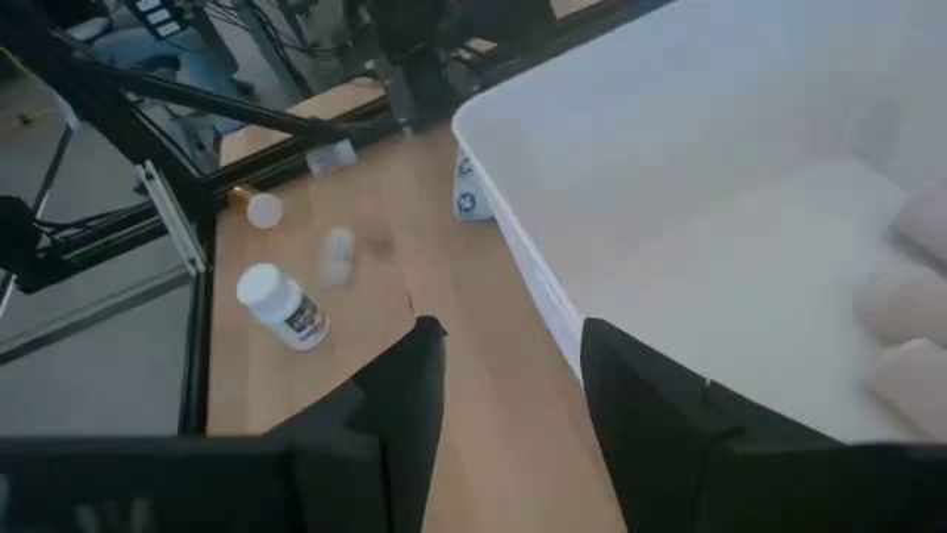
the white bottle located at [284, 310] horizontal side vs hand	left
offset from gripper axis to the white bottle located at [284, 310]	left: 18.5 centimeters, then down: 13.8 centimeters
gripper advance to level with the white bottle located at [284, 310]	30.3 centimeters
